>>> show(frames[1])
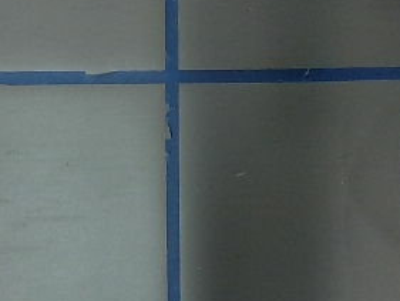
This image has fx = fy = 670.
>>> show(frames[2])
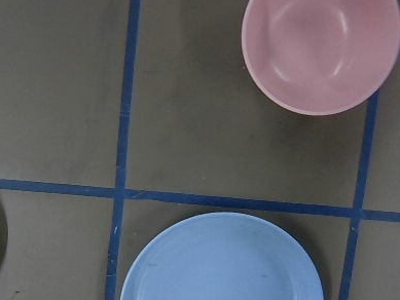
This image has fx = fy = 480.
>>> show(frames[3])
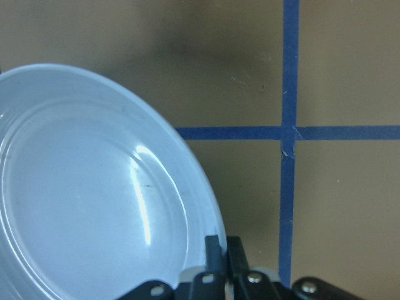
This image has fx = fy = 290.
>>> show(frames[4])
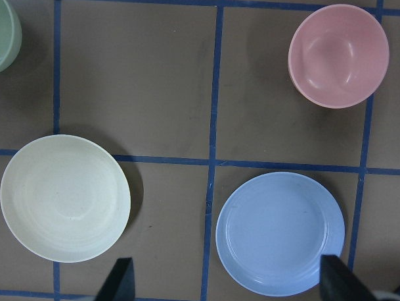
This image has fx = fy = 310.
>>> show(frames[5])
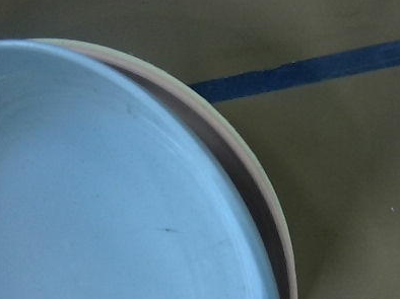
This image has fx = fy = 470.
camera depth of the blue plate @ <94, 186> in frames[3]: 20.7 cm
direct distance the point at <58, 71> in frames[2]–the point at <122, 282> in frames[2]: 21.8 cm
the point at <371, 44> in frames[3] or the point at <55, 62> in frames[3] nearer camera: the point at <371, 44> in frames[3]
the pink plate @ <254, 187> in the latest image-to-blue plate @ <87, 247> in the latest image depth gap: 2.9 cm
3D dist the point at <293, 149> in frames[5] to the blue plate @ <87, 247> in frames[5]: 10.3 cm
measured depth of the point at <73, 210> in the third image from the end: 21.3 cm
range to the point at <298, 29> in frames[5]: 19.4 cm
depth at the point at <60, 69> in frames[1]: 49.4 cm
